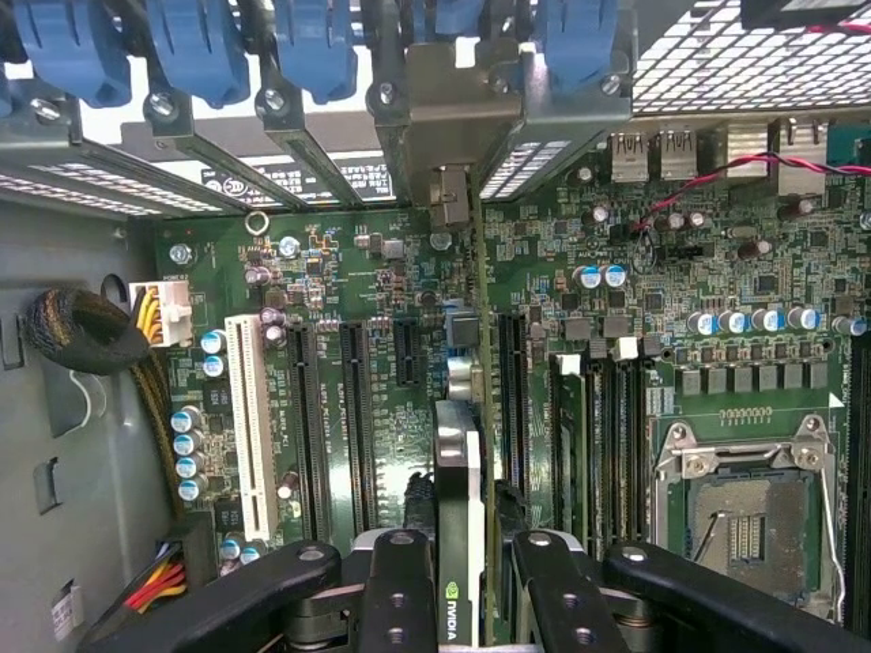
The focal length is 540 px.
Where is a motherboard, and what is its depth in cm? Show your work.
Position in the image: (663, 393)
Endpoints: (192, 343), (850, 396)
Span in pixels = √((850 − 192)² + (396 − 343)²) = 660 px
Physical span ≈ 26.6 cm
Depth = focal length × physical span / span in pixels = 540 × 26.6 / 660 = 21.8 cm
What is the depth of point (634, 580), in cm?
9.6
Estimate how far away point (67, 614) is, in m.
0.158
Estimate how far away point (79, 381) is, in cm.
16.2
